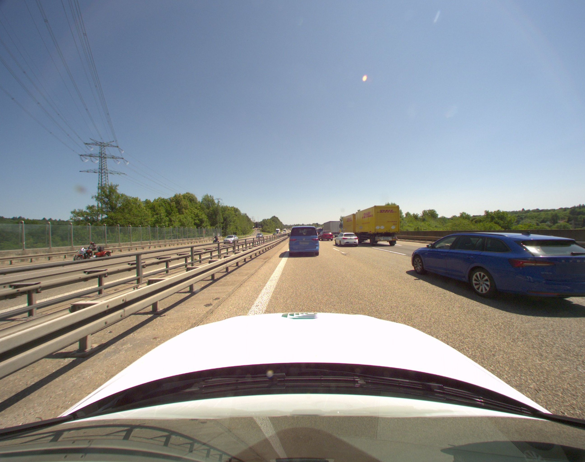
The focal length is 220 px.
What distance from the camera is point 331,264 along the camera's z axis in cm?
977

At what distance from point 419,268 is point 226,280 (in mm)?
6444

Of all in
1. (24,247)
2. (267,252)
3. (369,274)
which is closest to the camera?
(369,274)

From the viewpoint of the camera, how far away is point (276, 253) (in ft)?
50.3

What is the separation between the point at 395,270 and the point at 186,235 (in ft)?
156

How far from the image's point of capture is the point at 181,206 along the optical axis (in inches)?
2717

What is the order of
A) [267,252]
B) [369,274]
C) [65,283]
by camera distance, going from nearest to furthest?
[65,283] < [369,274] < [267,252]

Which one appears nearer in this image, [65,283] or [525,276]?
[525,276]

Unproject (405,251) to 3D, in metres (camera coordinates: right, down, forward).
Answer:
(7.86, 1.54, 15.83)

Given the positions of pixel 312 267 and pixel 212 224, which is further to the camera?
pixel 212 224

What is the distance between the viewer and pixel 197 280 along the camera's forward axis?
16.2 ft

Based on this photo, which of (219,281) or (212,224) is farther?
(212,224)

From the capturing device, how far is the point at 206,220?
2583 inches

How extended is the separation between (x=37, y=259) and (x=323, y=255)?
2620 centimetres

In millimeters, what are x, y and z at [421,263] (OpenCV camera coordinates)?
(4259, 1133, 7457)

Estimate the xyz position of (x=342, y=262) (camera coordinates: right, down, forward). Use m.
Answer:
(2.14, 1.53, 10.32)

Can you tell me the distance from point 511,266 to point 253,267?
300 inches

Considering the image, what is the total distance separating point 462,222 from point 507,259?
77787 millimetres

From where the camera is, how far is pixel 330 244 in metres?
25.7

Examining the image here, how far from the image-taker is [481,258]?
4.98 meters

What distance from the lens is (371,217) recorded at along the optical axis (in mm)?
22731

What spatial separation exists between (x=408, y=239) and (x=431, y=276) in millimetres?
28591

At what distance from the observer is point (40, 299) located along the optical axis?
18.9 ft
